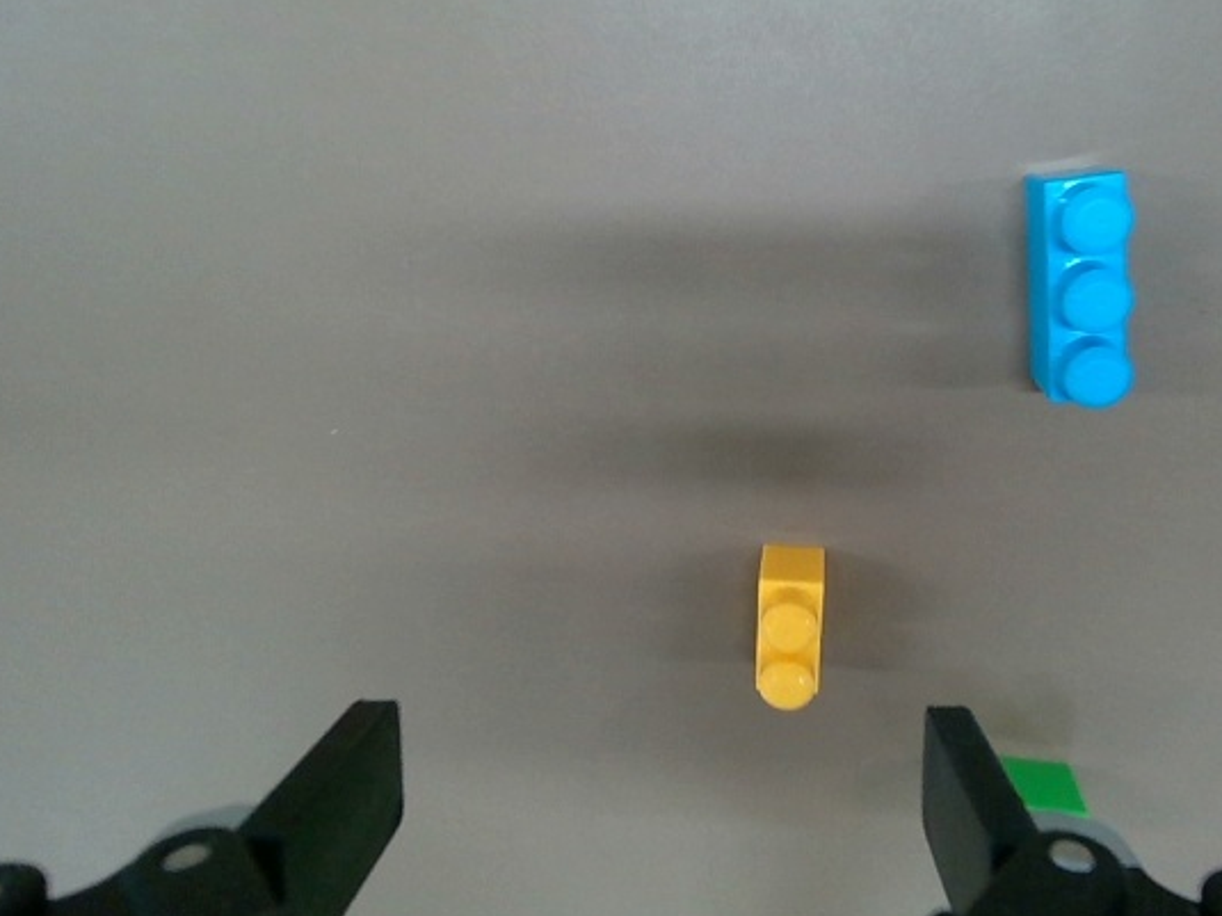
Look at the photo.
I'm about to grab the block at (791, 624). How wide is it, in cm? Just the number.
3.0
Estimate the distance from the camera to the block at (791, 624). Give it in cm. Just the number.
40.7
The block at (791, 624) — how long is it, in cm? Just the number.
7.8
